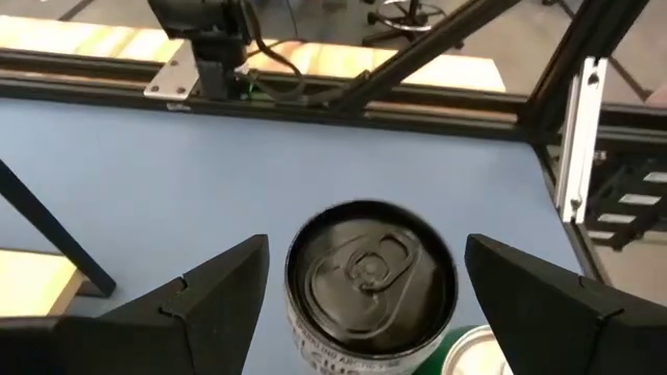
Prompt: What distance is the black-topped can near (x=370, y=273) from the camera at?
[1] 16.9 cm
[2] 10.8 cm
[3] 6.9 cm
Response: 2

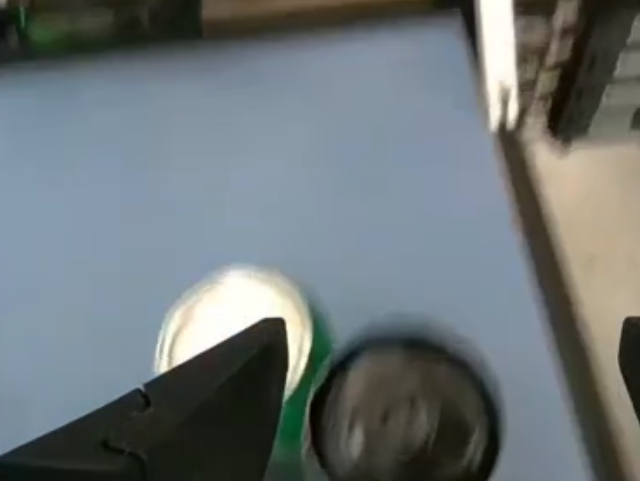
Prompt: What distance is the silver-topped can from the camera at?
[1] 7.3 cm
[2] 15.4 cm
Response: 2

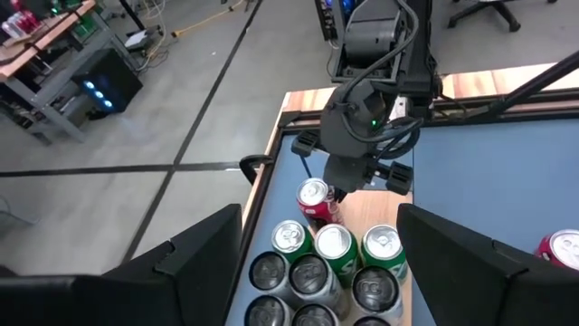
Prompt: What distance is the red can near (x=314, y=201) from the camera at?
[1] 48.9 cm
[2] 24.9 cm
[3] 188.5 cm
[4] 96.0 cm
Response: 1

